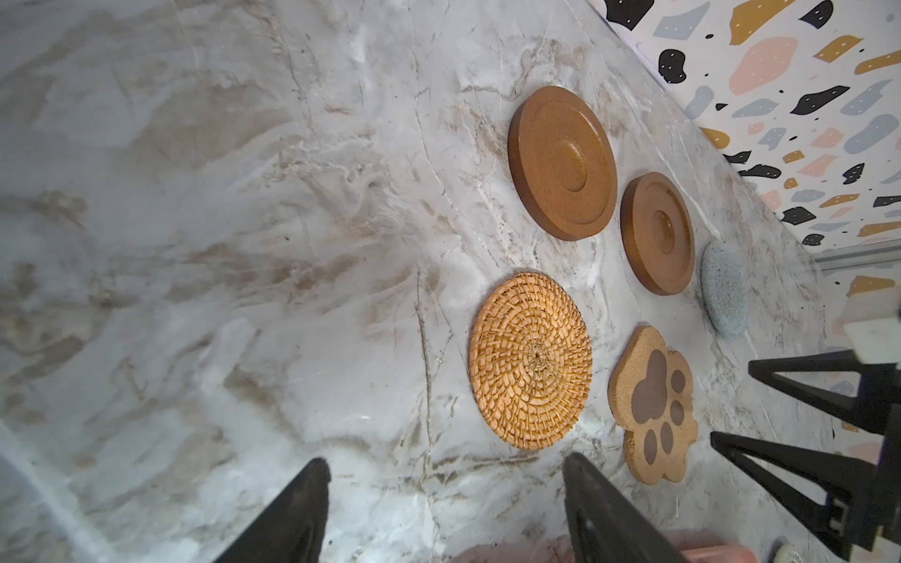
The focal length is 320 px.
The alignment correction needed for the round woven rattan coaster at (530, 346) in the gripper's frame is 55 mm to the right and 35 mm down.
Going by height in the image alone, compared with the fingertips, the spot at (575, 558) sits lower.
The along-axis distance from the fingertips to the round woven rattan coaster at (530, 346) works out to 106 mm.
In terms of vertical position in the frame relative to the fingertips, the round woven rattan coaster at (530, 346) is further up.
